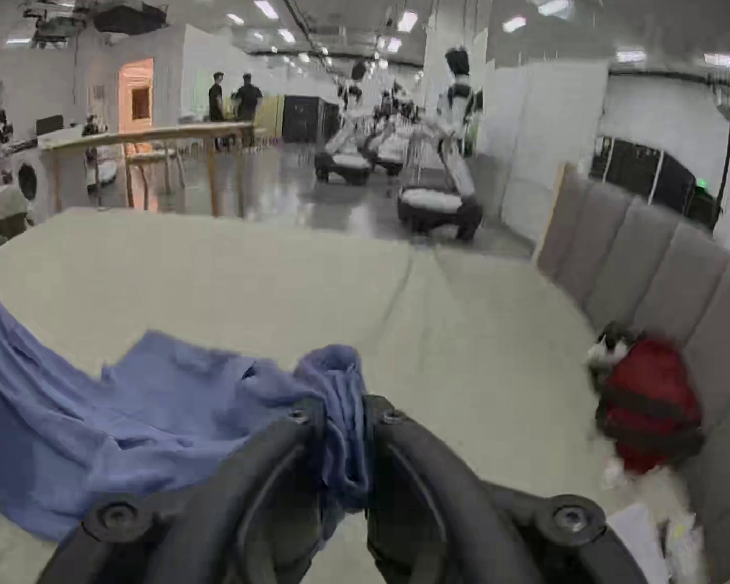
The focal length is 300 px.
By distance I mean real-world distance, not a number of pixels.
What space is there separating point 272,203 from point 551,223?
2.40 meters

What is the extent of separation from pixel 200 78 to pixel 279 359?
7706mm

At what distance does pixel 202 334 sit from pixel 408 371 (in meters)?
0.35

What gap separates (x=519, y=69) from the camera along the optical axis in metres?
2.23

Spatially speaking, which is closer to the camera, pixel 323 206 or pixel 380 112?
pixel 323 206

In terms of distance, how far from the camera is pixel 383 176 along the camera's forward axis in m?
4.30

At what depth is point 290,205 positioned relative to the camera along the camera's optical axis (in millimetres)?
2641

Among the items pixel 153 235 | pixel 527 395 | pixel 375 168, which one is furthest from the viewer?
pixel 375 168

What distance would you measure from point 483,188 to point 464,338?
312.9 cm

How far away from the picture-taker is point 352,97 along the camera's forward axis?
2.93 m

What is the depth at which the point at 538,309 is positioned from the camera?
69.2 cm

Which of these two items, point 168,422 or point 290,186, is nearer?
point 168,422

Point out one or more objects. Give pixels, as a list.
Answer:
- red bag [649,392]

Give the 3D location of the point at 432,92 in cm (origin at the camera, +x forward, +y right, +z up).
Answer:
(452.9, 128.1, 356.7)

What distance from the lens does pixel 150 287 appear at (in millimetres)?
540

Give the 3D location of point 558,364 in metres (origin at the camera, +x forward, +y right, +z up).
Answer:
(0.519, 0.394, -0.152)

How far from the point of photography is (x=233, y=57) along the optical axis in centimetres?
552.4

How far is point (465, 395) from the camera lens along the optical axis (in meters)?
0.44
